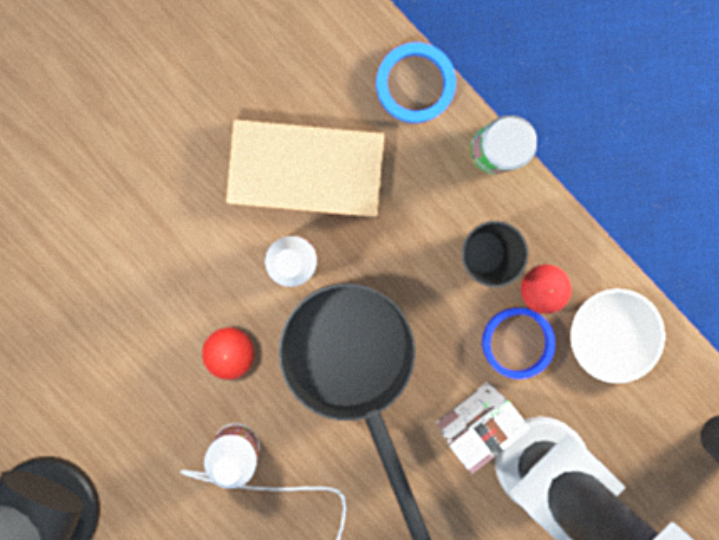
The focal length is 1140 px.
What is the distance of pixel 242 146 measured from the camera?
146.2 cm

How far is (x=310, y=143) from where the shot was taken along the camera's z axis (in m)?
1.465

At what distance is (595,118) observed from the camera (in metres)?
2.316

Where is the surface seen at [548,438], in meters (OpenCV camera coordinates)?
(0.244, 0.217, 1.490)

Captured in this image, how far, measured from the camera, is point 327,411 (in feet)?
4.747

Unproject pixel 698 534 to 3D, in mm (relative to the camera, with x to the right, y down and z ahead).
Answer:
(448, 349, 1537)

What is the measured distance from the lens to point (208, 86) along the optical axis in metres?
1.494

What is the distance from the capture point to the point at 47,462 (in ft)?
4.823

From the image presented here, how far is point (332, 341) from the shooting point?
1507 mm

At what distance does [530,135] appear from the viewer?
1389mm

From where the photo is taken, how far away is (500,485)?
5.004 ft

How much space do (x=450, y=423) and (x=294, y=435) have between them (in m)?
0.211

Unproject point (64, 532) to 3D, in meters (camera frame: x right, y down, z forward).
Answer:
(-0.349, 0.310, 1.353)
